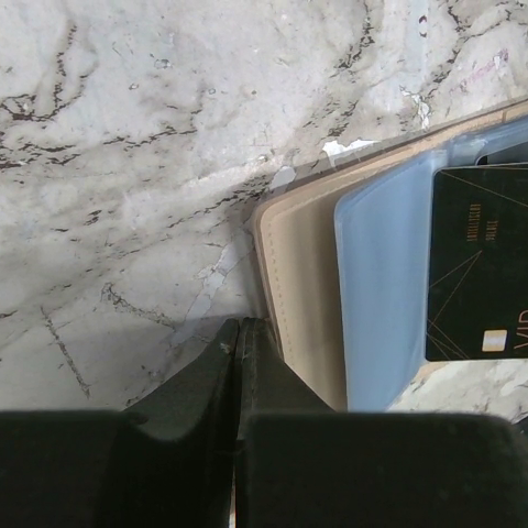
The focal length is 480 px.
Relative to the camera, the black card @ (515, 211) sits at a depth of 15.9 cm.
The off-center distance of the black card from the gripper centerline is 9.2 cm right.
